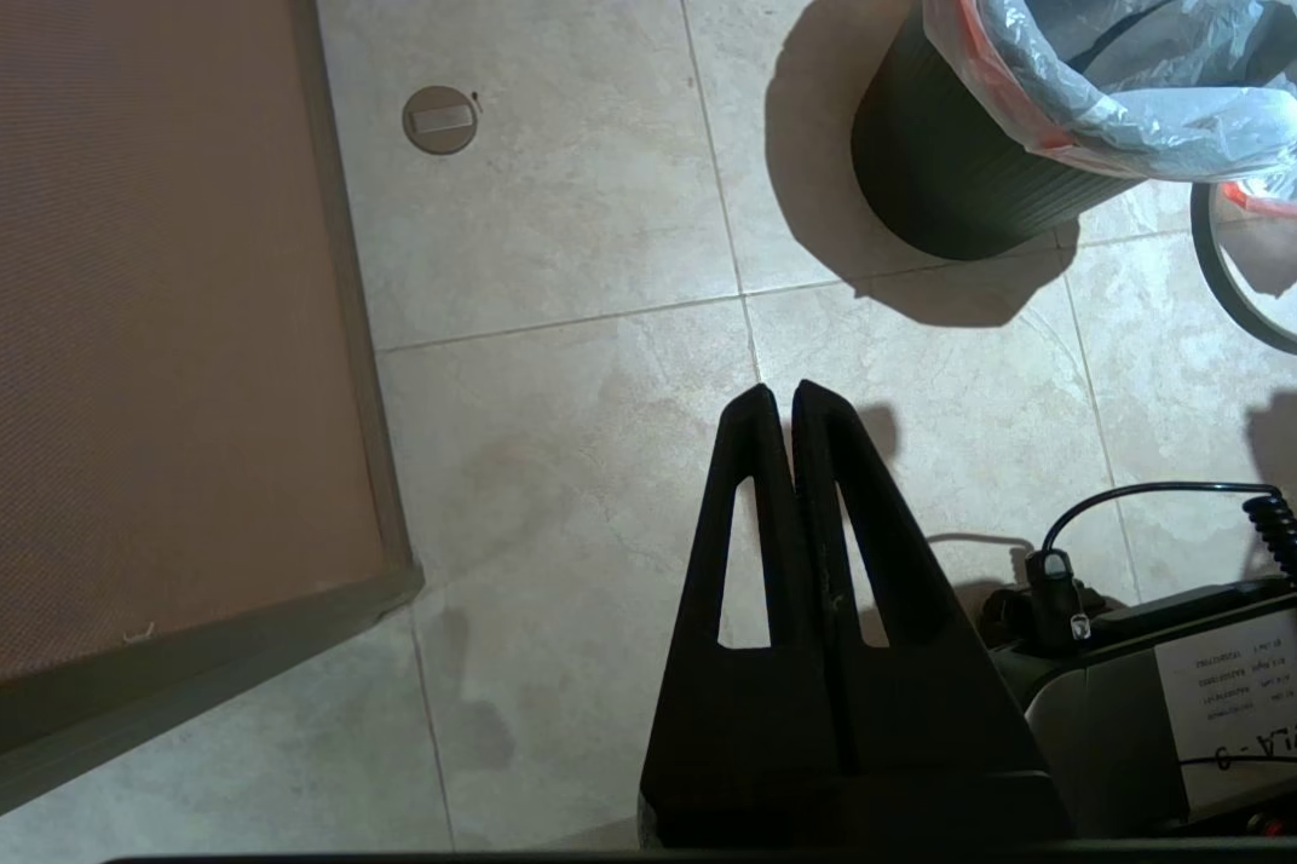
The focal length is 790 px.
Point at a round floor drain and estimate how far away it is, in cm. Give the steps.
Pixel: (437, 113)
Endpoints: (403, 120), (477, 120)
Apparent span = 477 − 403 = 74 px
Real span ≈ 6.0 cm
Distance = focal length × real span / apparent span = 790 × 6.0 / 74 = 64.1 cm
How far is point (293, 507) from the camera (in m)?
0.388
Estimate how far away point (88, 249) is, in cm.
25.4
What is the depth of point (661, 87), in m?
0.692
